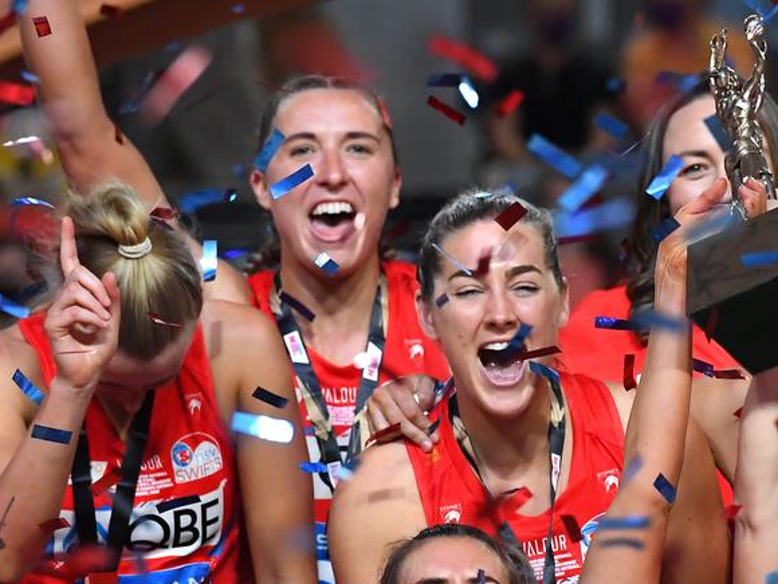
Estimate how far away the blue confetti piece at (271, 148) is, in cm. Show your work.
Edges: (281, 131), (256, 169)
True span ≈ 9.9 cm
Span in pixels = √((281 - 256)² + (169 - 131)²) = 45 px
Focal length ≈ 4650 px
Depth = focal length · true span / span in pixels = 4650 · 9.9 / 45 = 1023.0 cm
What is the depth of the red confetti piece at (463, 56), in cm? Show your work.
Edges: (429, 38), (498, 76)
True span ≈ 25.6 cm
Span in pixels = √((498 - 429)² + (76 - 38)²) = 79 px
Depth = focal length · true span / span in pixels = 4650 · 25.6 / 79 = 1506.8 cm
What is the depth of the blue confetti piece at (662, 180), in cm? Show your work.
Edges: (680, 156), (650, 198)
True span ≈ 11.1 cm
Span in pixels = √((680 - 650)² + (198 - 156)²) = 52 px
Depth = focal length · true span / span in pixels = 4650 · 11.1 / 52 = 992.6 cm
